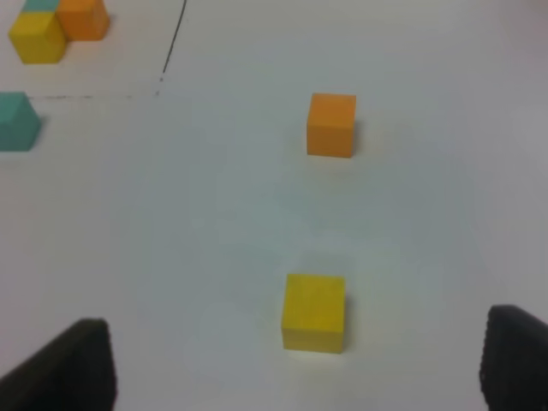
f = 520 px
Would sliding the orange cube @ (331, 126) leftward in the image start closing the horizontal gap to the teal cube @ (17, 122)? Yes
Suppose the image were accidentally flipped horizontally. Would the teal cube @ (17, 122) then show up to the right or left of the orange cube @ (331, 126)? Right
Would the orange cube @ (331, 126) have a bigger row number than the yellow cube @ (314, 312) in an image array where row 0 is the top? No
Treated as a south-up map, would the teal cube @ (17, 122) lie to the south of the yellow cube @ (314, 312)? Yes
